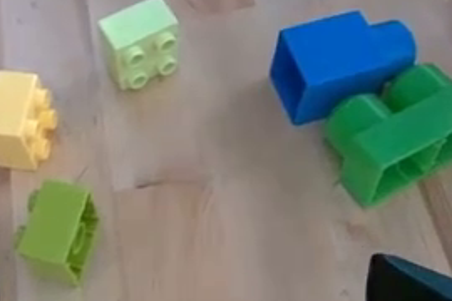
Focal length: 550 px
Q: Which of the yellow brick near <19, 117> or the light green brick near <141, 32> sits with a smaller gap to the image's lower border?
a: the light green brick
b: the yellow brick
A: b
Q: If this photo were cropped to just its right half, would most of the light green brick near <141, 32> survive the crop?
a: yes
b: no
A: b
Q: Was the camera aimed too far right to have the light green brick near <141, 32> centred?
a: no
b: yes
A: b
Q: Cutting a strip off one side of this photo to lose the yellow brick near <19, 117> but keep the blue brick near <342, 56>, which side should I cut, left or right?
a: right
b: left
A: b
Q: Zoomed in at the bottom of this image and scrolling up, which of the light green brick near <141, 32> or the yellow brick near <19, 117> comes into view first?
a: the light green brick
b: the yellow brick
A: b
